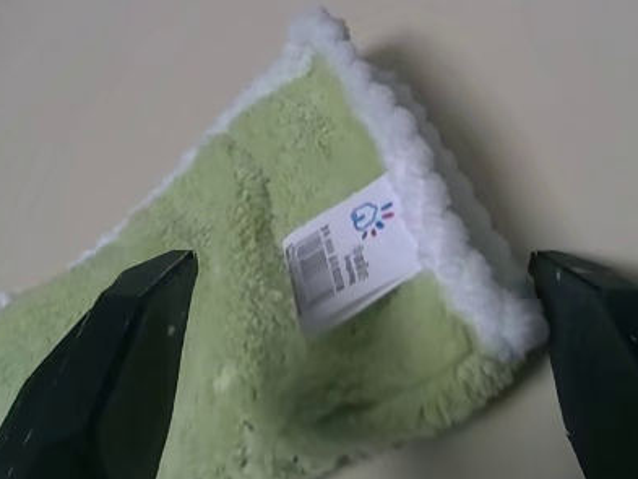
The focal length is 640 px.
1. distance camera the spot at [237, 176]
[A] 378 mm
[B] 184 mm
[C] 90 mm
B
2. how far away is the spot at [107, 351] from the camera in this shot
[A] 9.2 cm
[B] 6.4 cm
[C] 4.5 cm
A
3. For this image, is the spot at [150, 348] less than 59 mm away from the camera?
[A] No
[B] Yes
A
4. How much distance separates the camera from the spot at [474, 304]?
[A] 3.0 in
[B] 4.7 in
B
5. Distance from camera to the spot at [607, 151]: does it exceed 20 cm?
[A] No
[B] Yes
A
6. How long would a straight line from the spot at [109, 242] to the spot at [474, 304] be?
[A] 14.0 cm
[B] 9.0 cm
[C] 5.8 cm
A
